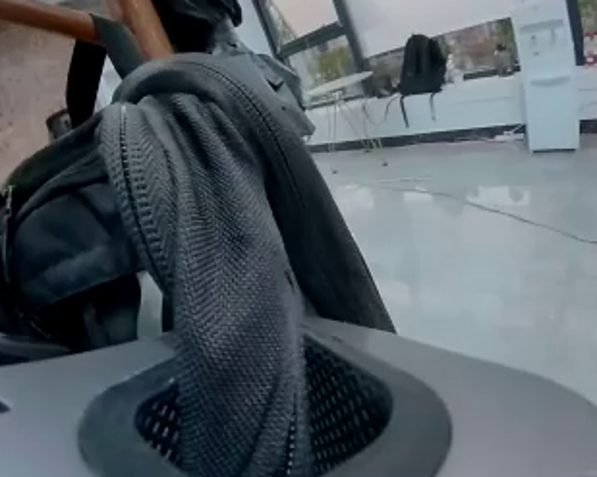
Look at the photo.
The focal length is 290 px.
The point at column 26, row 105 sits 183 centimetres from the camera.
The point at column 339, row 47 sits 220 centimetres from the camera.
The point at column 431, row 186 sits 157 centimetres from the camera.
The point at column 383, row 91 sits 220 centimetres from the camera.
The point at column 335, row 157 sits 246 centimetres from the camera.
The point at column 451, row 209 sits 133 centimetres from the camera.
